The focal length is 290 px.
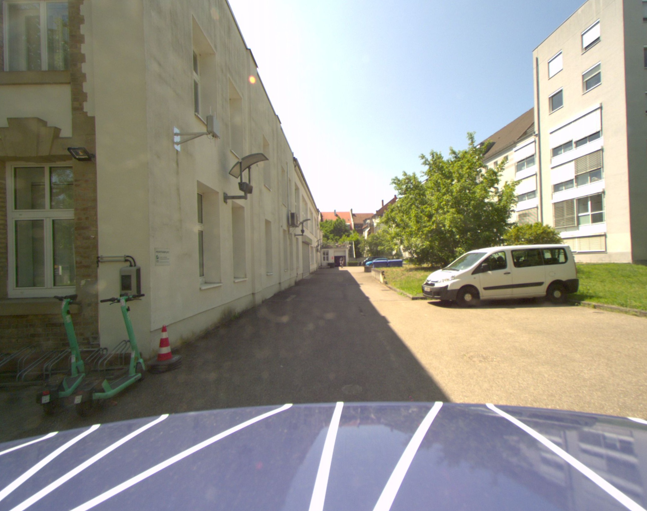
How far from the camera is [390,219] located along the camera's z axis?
67.1 ft

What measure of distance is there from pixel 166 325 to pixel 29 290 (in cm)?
273

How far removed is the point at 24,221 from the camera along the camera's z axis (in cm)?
508

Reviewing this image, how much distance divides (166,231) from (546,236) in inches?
955

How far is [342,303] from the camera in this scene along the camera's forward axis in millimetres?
10837

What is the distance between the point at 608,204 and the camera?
1951 cm

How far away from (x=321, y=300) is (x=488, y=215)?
394 inches

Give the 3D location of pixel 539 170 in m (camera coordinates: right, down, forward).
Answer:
(19.73, -7.74, 25.47)

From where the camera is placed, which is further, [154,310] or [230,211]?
[230,211]

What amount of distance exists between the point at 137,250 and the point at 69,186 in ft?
4.87

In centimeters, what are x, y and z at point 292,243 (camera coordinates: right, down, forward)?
(-197, -79, 1902)

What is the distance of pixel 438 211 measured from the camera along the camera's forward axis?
20.1 m

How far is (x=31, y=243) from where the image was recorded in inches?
219

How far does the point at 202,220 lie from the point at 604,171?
87.2ft

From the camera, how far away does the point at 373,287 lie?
54.4 feet

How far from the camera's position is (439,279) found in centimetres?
925

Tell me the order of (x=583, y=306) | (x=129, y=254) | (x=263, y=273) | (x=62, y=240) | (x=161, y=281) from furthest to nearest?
(x=263, y=273)
(x=583, y=306)
(x=62, y=240)
(x=161, y=281)
(x=129, y=254)

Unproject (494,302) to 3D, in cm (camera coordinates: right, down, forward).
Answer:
(535, 146, 882)

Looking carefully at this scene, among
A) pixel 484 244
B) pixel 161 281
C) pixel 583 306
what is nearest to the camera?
pixel 161 281

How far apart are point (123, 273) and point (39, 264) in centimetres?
173

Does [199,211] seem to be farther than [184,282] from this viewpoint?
Yes

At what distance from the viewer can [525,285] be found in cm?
873
